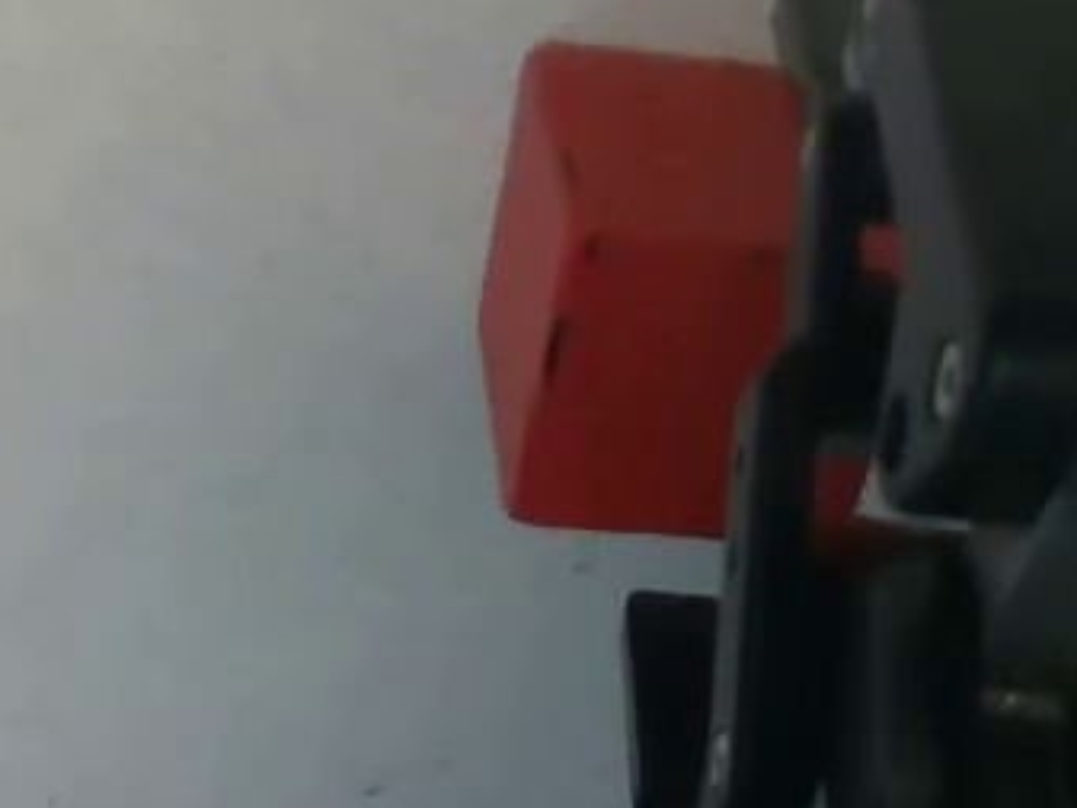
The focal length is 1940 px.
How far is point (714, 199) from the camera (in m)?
0.240
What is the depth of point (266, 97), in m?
0.270
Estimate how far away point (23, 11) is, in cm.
25.9
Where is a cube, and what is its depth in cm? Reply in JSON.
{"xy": [618, 298], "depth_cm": 23.7}
